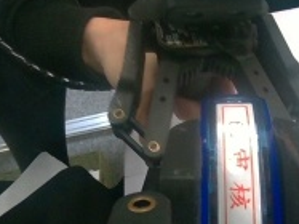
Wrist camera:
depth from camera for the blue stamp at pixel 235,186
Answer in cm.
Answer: 8.3cm
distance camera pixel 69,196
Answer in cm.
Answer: 35.4cm
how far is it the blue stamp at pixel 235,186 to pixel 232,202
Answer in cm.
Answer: 0.4cm
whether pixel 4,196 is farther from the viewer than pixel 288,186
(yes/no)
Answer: yes
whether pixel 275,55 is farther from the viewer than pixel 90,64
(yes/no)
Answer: no
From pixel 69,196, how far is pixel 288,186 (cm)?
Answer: 30.3cm
